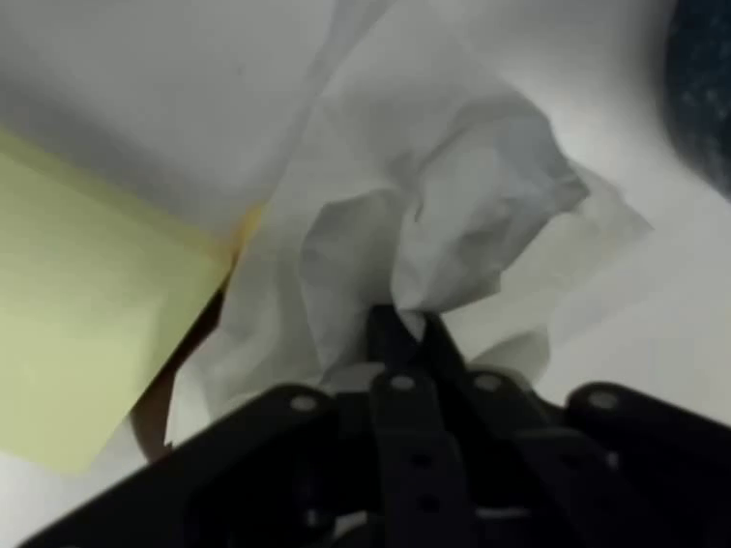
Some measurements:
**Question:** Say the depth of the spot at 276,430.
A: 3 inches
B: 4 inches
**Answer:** B

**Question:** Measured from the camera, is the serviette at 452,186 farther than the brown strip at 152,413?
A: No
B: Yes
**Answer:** A

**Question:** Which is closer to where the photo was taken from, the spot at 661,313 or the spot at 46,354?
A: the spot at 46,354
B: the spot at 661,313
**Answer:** A

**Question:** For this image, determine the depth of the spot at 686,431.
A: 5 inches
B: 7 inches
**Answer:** A

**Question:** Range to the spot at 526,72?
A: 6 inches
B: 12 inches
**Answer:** A

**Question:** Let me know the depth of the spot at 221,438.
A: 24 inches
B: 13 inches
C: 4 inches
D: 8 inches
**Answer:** C

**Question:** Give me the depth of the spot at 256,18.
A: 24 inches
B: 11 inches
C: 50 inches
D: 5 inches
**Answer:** D

